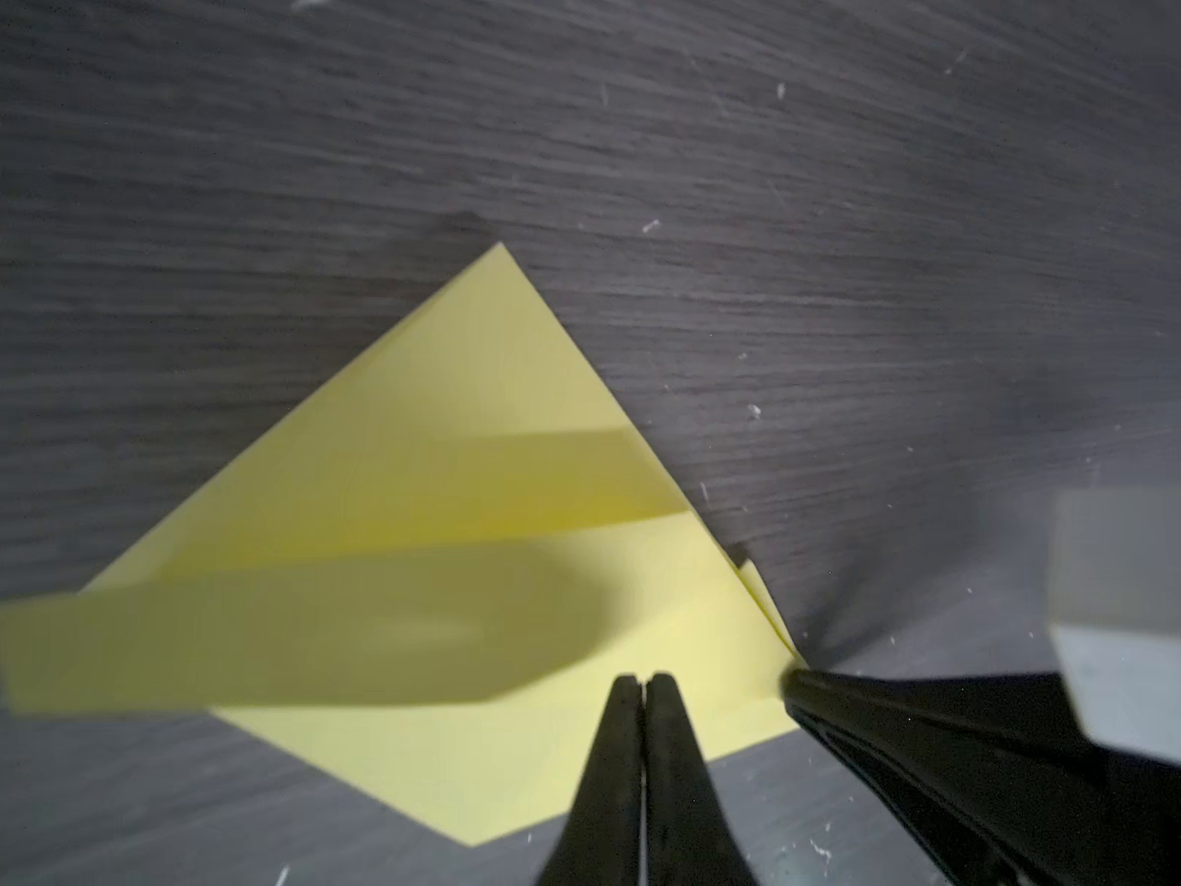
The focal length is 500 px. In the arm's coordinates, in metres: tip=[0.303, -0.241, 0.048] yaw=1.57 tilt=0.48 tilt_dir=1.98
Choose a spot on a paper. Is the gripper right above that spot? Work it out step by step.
Paper: at (451, 429)
Where the gripper would land: (572, 605)
Offset right in the picture ≈ -0.024 m
Offset up in the picture ≈ 0.046 m
Picture right, in the arm's axes = (cos(yaw), sin(yaw)) = (cos(1.57), sin(1.57)) = (0.001, 1.000)
Picture up, in the arm's axes = (-sin(yaw), cos(yaw)) = (-1.000, 0.001)
Move = offset right · picture right + offset up · picture up = -0.024 · (0.001, 1.000) + 0.046 · (-1.000, 0.001) = (-0.046, -0.024) m
New position = tip + move = (0.303, -0.241) + (-0.046, -0.024) = (0.257, -0.265) m
Length of the move = √((-0.046)² + (-0.024)²) = 0.052 m
Lined up (within 0.02 m)? 0.052 ≥ 0.02, so no
